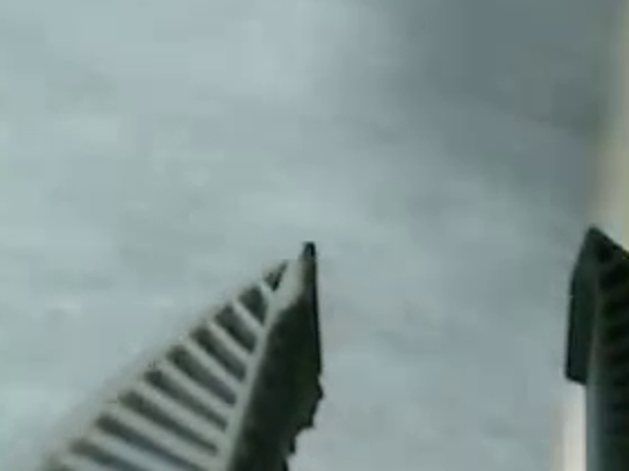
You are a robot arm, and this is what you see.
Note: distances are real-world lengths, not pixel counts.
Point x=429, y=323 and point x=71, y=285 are 0.07 m apart.
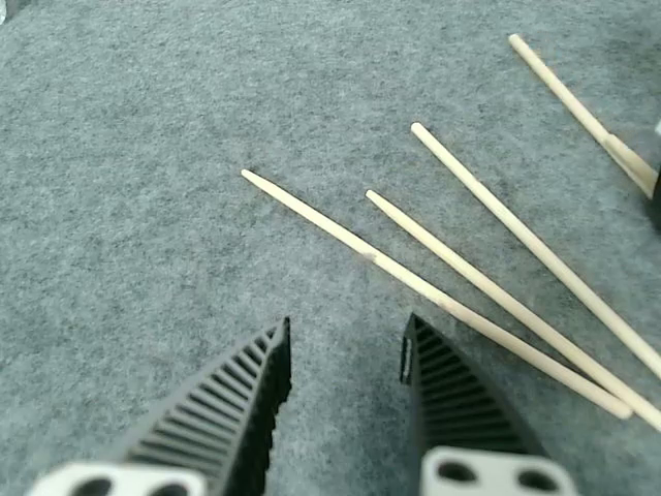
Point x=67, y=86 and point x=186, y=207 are 0.14 m apart.
